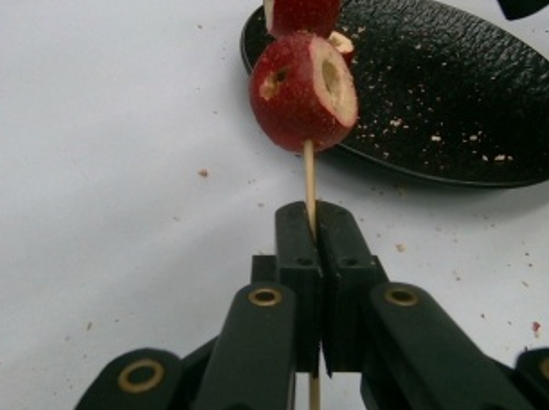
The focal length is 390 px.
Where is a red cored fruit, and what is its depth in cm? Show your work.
Pixel: (303, 98)
Edges: (276, 41), (328, 145)
Span in pixels = sqrt((328 - 276)^2 + (145 - 41)^2) = 116 px
True span: about 2.7 cm
Depth = focal length * true span / span in pixels = 390 * 2.7 / 116 = 9.1 cm
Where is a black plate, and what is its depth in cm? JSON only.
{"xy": [472, 121], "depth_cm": 22.7}
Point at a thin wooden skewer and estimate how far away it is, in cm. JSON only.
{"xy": [308, 144], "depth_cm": 9.5}
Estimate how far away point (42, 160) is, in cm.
17.9
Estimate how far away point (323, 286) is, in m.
0.083
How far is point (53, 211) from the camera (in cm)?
16.2
